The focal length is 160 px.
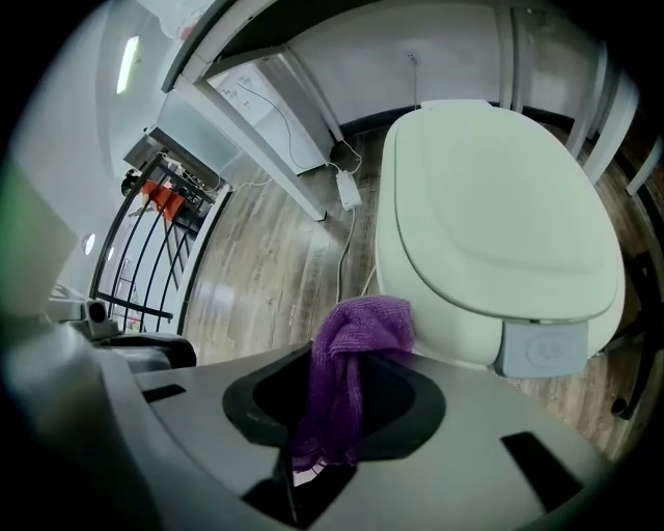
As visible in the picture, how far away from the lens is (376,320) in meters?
0.09

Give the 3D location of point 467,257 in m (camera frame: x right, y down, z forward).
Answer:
(0.070, -0.005, 0.068)

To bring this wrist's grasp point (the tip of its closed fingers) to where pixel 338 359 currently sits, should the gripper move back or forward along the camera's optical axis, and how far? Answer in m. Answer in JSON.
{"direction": "back", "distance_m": 0.022}

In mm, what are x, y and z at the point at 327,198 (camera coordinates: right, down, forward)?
(-41, -353, 757)

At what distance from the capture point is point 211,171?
4.830 feet

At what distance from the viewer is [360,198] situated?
63.3 centimetres

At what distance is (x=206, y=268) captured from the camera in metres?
1.23

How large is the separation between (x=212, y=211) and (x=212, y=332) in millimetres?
1533

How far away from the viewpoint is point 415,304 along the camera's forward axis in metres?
0.09

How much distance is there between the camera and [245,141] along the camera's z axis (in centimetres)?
35.2

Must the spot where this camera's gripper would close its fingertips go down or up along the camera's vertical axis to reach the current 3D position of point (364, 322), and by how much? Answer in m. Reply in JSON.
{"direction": "up", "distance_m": 0.021}

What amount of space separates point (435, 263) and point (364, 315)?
5.0cm

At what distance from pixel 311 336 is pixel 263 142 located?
0.68 metres

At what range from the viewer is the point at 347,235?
620 mm

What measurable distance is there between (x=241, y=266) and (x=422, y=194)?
1.06 meters

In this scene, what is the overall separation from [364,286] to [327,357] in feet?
1.46

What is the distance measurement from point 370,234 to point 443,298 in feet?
1.73

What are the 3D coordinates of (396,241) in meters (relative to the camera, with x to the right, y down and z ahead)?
(0.039, -0.017, 0.096)

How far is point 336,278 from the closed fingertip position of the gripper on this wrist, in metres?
0.47

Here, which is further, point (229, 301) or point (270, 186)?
point (270, 186)

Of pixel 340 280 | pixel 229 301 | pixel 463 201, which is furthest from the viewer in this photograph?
pixel 229 301

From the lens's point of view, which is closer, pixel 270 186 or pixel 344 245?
pixel 344 245

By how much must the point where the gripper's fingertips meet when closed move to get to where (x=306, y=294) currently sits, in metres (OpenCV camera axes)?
(-0.107, 0.051, 0.503)

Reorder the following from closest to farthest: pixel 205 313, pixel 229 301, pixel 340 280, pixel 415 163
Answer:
pixel 415 163 → pixel 340 280 → pixel 229 301 → pixel 205 313

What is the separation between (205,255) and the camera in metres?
1.36

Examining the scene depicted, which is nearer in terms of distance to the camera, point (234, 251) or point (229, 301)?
point (229, 301)

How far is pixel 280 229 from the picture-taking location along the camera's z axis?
84.1 cm
